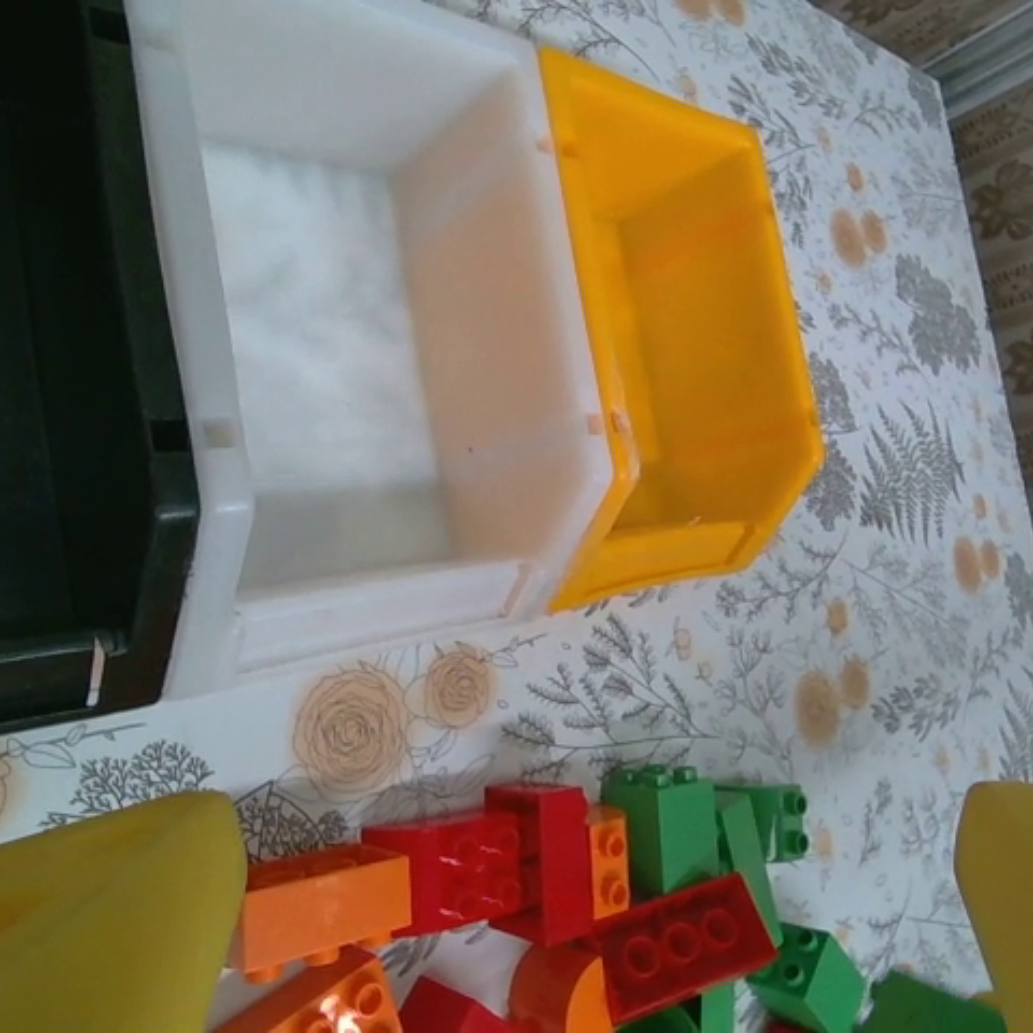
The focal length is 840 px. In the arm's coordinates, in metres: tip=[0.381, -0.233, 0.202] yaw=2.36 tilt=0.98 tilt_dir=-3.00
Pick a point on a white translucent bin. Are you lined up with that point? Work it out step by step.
White translucent bin: at (401, 453)
Going straight down, the gripper lands at: (141, 783)
Offset right in the image ≈ 0.071 m
Offset up in the image ≈ 0.110 m
Image right, in the arm's axes = (cos(yaw), sin(yaw)) = (cos(2.36), sin(2.36)) = (-0.710, 0.704)
Image up, in the arm's axes = (-sin(yaw), cos(yaw)) = (-0.704, -0.710)
Move = offset right * image right + offset up * image up = 0.071 * (-0.710, 0.704) + 0.110 * (-0.704, -0.710) = (-0.128, -0.028) m
Goal = tip + move = (0.381, -0.233) + (-0.128, -0.028) = (0.253, -0.261) m
Length of the move = sqrt((-0.128)^2 + (-0.028)^2) = 0.131 m
Lined up (within 0.02 m)? 0.131 >= 0.02, so no
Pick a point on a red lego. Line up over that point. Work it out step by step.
Red lego: at (556, 840)
Going straight down, the gripper lands at: (141, 783)
Offset right in the image ≈ 0.121 m
Offset up in the image ≈ -0.021 m
Image right, in the arm's axes = (cos(yaw), sin(yaw)) = (cos(2.36), sin(2.36)) = (-0.710, 0.704)
Image up, in the arm's axes = (-sin(yaw), cos(yaw)) = (-0.704, -0.710)
Move = offset right * image right + offset up * image up = 0.121 * (-0.710, 0.704) + (-0.021) * (-0.704, -0.710) = (-0.071, 0.100) m
Goal = tip + move = (0.381, -0.233) + (-0.071, 0.100) = (0.310, -0.133) m
Length of the move = sqrt((-0.071)^2 + 0.100^2) = 0.123 m
Already lined up (within 0.02 m)? 0.123 >= 0.02, so no
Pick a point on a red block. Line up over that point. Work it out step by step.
Red block: at (694, 937)
Going straight down, the gripper lands at: (141, 783)
Offset right in the image ≈ 0.176 m
Offset up in the image ≈ -0.057 m
Image right, in the arm's axes = (cos(yaw), sin(yaw)) = (cos(2.36), sin(2.36)) = (-0.710, 0.704)
Image up, in the arm's axes = (-sin(yaw), cos(yaw)) = (-0.704, -0.710)
Move = offset right * image right + offset up * image up = 0.176 * (-0.710, 0.704) + (-0.057) * (-0.704, -0.710) = (-0.085, 0.164) m
Goal = tip + move = (0.381, -0.233) + (-0.085, 0.164) = (0.296, -0.069) m
Length of the move = sqrt((-0.085)^2 + 0.164^2) = 0.185 m
Already lined up (within 0.02 m)? 0.185 >= 0.02, so no
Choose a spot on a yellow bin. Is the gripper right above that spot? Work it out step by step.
Yellow bin: at (713, 429)
Going straight down, the gripper lands at: (141, 783)
Offset right in the image ≈ 0.202 m
Offset up in the image ≈ 0.143 m
Image right, in the arm's axes = (cos(yaw), sin(yaw)) = (cos(2.36), sin(2.36)) = (-0.710, 0.704)
Image up, in the arm's axes = (-sin(yaw), cos(yaw)) = (-0.704, -0.710)
Move = offset right * image right + offset up * image up = 0.202 * (-0.710, 0.704) + 0.143 * (-0.704, -0.710) = (-0.244, 0.041) m
Goal = tip + move = (0.381, -0.233) + (-0.244, 0.041) = (0.137, -0.192) m
Length of the move = sqrt((-0.244)^2 + 0.041^2) = 0.247 m
Lined up (within 0.02 m)? 0.247 >= 0.02, so no
